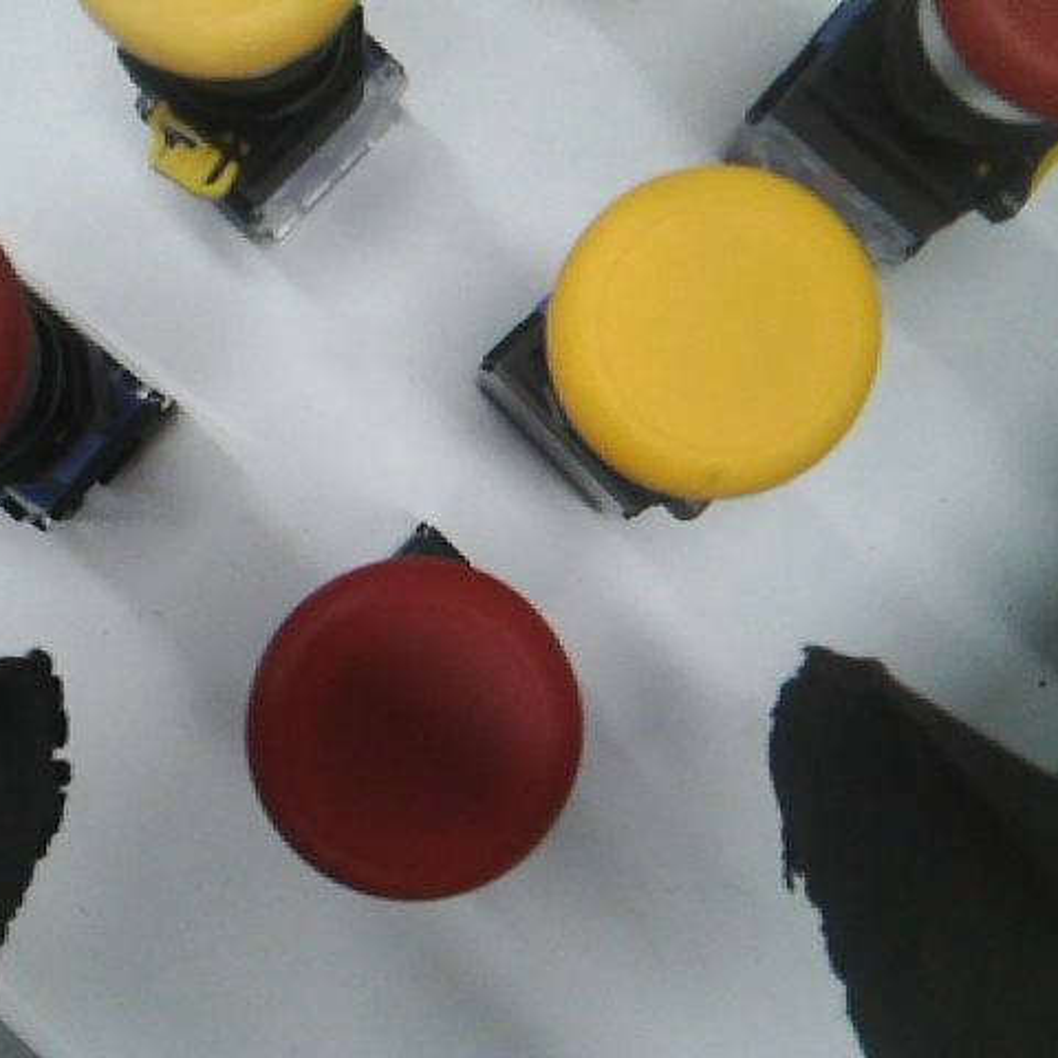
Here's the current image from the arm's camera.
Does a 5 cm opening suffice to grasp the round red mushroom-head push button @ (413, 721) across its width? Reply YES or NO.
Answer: YES.
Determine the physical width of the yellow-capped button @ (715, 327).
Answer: 3.9 cm.
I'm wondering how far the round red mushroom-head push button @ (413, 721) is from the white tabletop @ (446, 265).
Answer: 10.3 cm.
